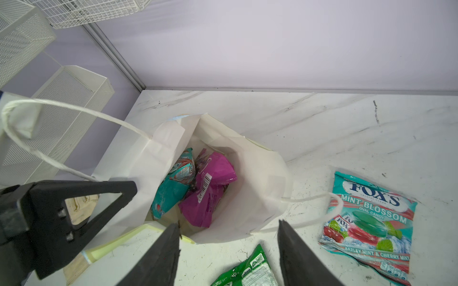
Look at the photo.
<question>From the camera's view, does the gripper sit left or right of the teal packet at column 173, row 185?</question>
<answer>right</answer>
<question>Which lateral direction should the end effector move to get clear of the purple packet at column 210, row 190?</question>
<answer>right</answer>
